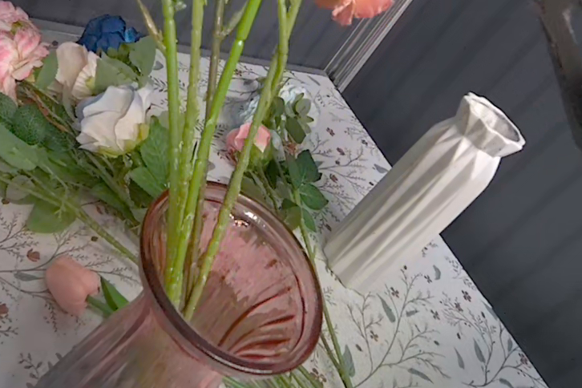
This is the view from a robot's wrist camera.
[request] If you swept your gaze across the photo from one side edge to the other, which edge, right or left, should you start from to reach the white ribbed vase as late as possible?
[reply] Left.
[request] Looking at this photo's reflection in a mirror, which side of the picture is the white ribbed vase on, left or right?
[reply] Left.
